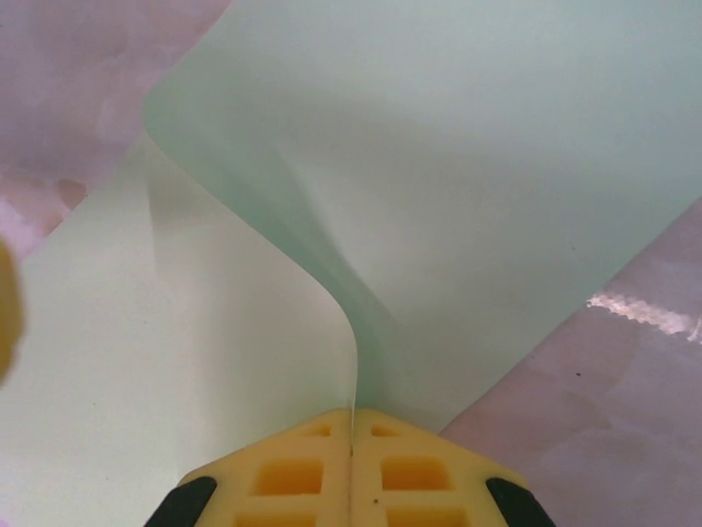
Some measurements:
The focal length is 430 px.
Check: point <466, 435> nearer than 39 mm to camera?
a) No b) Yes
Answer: a
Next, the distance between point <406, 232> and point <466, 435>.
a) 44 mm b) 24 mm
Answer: a
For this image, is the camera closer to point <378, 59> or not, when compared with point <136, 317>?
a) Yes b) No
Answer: a
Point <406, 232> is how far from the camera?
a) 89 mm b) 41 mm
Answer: a
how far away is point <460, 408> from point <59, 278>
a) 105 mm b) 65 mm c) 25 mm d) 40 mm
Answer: a
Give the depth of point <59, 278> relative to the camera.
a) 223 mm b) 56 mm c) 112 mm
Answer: c
